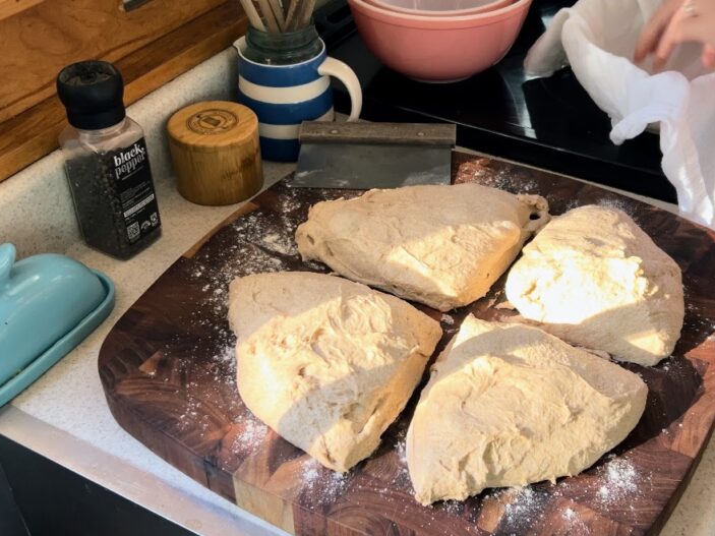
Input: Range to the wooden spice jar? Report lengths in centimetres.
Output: 111.9 cm
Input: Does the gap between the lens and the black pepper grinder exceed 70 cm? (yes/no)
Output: yes
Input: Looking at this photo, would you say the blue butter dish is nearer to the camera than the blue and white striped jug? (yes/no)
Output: yes
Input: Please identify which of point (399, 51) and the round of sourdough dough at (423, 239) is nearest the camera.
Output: the round of sourdough dough at (423, 239)
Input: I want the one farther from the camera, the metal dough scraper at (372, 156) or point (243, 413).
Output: the metal dough scraper at (372, 156)
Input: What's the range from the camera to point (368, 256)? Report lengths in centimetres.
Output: 104.0 cm
